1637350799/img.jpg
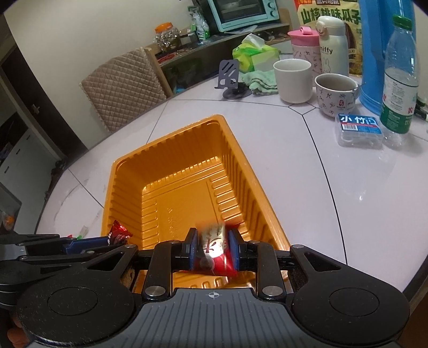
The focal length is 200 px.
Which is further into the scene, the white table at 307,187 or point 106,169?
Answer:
Point 106,169
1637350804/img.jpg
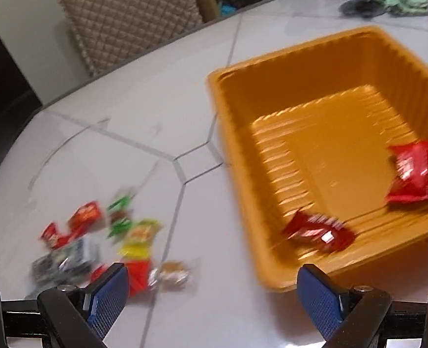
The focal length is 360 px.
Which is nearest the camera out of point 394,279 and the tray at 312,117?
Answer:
Point 394,279
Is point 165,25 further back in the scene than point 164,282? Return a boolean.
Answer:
True
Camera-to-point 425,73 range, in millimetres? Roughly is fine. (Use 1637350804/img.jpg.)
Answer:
~299mm
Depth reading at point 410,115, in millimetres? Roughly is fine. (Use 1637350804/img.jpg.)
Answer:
~339mm
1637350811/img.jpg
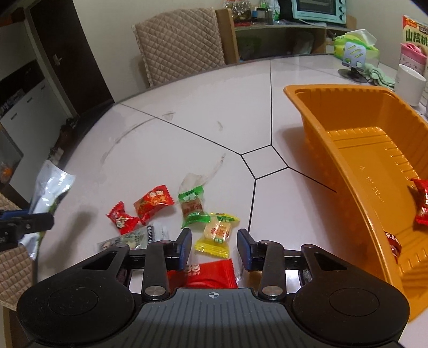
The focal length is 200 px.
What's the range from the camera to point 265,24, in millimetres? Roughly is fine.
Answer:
~728mm
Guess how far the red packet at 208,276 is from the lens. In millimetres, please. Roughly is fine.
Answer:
~141mm
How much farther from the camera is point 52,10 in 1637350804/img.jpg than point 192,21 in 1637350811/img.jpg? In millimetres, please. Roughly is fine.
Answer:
489mm
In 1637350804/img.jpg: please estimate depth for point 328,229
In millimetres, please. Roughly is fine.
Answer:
~281mm
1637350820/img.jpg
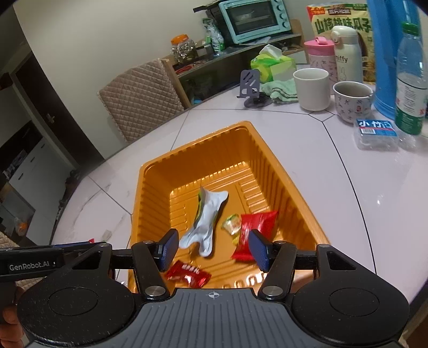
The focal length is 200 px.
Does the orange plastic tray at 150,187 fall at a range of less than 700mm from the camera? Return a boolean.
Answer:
True
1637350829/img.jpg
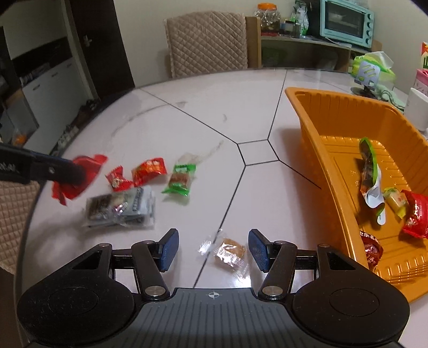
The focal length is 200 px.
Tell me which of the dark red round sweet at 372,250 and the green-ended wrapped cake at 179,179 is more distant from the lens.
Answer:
The green-ended wrapped cake
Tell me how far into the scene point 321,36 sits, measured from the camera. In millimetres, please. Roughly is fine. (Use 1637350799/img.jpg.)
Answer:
~288mm
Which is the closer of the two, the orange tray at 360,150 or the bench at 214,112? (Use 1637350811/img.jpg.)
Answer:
The orange tray
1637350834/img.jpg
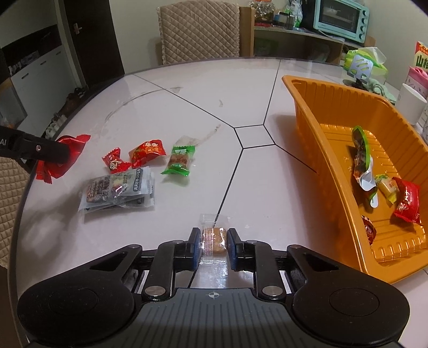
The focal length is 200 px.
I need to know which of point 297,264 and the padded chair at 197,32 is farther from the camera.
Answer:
The padded chair at 197,32
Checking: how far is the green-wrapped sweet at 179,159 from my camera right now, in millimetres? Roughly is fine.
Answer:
~216mm
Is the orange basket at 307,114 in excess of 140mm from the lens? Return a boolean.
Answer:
True
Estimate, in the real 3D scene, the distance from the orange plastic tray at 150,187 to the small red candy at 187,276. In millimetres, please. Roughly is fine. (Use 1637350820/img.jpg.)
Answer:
~167mm
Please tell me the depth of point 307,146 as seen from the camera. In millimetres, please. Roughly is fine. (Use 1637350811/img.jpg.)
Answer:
~245mm
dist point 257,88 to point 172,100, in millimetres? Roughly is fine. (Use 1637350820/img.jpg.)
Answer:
~806mm
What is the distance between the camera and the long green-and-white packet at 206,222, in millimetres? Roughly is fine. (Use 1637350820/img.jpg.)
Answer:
~273mm
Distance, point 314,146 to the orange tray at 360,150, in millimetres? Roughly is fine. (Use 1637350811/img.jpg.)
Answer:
~80mm
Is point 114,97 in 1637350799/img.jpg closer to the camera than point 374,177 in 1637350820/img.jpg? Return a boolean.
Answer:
False
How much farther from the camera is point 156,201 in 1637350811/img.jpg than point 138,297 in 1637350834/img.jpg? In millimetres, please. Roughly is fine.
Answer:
151mm
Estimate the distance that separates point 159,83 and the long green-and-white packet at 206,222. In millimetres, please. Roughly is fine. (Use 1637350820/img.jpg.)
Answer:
~1057mm
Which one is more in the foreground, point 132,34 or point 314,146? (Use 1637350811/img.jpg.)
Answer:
Point 314,146
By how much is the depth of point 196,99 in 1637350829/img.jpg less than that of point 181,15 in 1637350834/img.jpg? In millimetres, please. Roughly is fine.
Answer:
366mm
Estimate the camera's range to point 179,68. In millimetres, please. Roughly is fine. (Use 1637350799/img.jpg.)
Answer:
~1233mm
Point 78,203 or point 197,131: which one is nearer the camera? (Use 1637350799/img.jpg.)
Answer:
Point 197,131
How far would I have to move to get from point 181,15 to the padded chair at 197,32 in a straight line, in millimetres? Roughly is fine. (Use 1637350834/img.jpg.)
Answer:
~141mm
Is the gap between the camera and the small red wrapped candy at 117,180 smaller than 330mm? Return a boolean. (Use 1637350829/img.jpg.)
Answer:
True
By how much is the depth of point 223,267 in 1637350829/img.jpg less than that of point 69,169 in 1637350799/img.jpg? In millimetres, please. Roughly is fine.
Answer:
412mm
